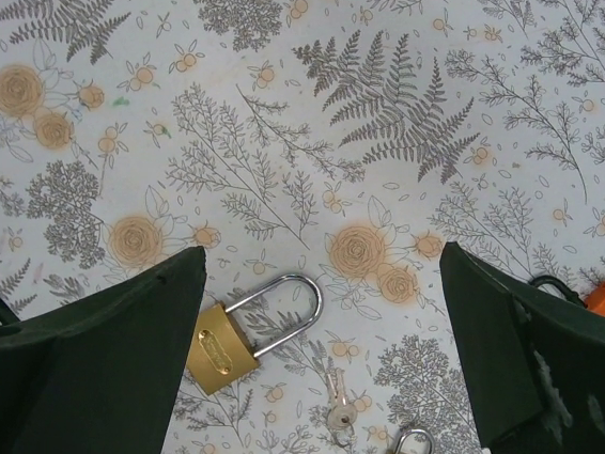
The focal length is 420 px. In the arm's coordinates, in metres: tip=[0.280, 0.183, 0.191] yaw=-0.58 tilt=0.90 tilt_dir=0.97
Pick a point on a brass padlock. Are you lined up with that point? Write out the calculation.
Brass padlock: at (221, 357)
Where the gripper would land if lowered vertically: (320, 232)
Error right in the image ≈ -0.073 m
Error up in the image ≈ -0.092 m
Image right, in the arm's axes = (cos(yaw), sin(yaw)) = (cos(-0.58), sin(-0.58)) = (0.836, -0.548)
Image up, in the arm's axes = (-sin(yaw), cos(yaw)) = (0.548, 0.836)
Move = error right * image right + error up * image up = -0.073 * (0.836, -0.548) + (-0.092) * (0.548, 0.836) = (-0.111, -0.037) m
New position = tip + move = (0.280, 0.183) + (-0.111, -0.037) = (0.169, 0.146) m
Distance to move = sqrt((-0.111)^2 + (-0.037)^2) = 0.117 m
Lined up (within 0.02 m)? 0.117 >= 0.02, so no
